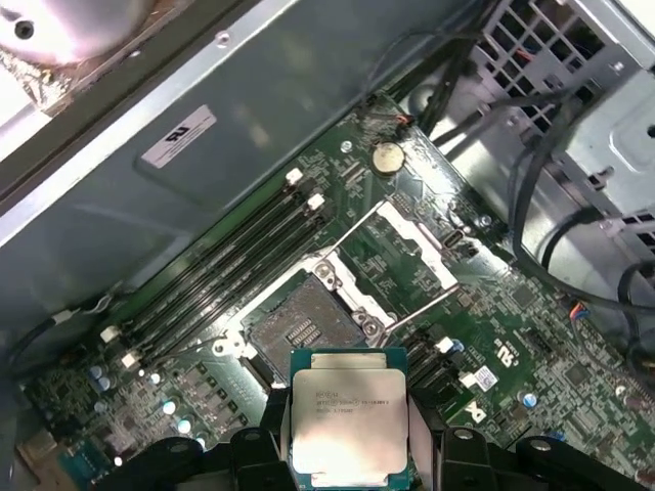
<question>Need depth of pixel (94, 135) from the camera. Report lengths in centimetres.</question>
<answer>About 11.4 centimetres</answer>
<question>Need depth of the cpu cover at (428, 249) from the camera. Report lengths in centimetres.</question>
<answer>About 25.9 centimetres</answer>
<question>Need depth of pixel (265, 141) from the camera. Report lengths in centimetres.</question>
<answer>About 21.6 centimetres</answer>
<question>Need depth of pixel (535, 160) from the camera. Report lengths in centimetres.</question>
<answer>About 19.9 centimetres</answer>
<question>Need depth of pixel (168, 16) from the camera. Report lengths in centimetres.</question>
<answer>About 28.8 centimetres</answer>
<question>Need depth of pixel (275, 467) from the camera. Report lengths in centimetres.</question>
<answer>About 9.5 centimetres</answer>
